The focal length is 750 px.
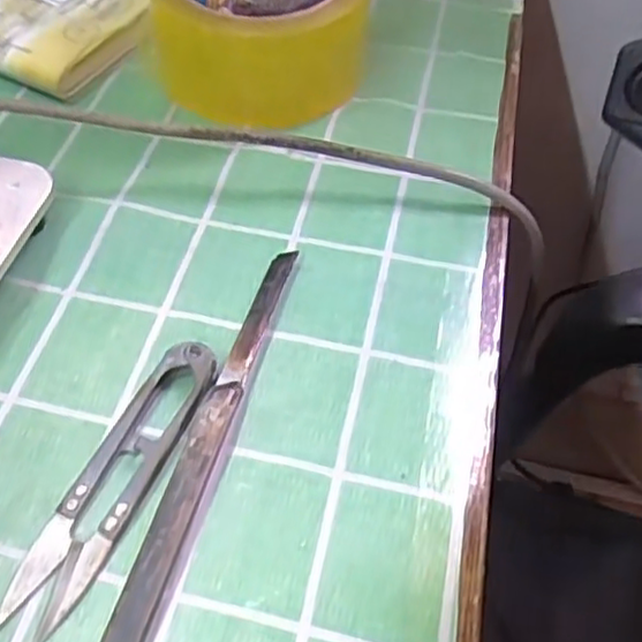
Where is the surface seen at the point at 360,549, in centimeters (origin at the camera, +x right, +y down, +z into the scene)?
(1.2, 6.8, 22.9)

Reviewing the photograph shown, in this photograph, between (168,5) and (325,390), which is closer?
(325,390)

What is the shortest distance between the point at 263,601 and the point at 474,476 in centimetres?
7.7

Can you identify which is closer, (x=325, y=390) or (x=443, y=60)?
(x=325, y=390)

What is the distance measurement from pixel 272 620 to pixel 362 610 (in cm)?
2.6

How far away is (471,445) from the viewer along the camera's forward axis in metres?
0.250

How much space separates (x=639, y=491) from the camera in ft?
3.015

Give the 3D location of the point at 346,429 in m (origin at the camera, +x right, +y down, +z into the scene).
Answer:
(0.008, 0.036, 0.253)

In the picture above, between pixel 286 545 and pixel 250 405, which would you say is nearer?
pixel 286 545

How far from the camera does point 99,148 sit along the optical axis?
334 millimetres

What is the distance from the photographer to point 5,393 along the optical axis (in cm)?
25.7

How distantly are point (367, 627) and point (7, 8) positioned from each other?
0.347m

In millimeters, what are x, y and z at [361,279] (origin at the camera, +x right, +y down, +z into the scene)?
(16, -16, 292)

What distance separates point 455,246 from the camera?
0.305 metres

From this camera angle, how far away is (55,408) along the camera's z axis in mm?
254

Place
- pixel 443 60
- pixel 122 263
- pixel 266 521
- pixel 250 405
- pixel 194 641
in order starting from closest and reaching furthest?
pixel 194 641
pixel 266 521
pixel 250 405
pixel 122 263
pixel 443 60

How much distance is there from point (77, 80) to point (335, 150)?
135 mm

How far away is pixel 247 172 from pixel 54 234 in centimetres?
8.5

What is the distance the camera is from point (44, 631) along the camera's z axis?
8.27 inches

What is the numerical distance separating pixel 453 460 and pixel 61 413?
132 millimetres

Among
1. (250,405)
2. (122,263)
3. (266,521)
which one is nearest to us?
(266,521)

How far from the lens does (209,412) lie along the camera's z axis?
0.804ft

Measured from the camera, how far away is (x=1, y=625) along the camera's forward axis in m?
0.210
